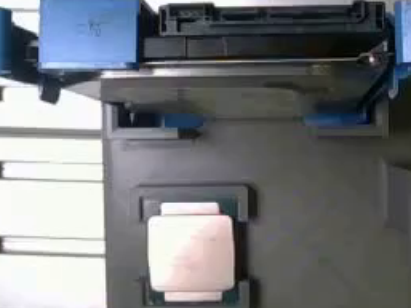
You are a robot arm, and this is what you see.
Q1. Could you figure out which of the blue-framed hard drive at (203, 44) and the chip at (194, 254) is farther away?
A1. It's the chip.

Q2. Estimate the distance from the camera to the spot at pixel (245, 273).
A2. I'd say 12.6 inches.

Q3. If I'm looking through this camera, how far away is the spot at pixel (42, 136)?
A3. Looks like 13.6 inches.

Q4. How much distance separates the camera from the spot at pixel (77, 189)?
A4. Roughly 13.4 inches from the viewpoint.

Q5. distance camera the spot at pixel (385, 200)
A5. Its depth is about 12.1 inches.

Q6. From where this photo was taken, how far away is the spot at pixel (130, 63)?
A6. It's about 6.6 inches away.

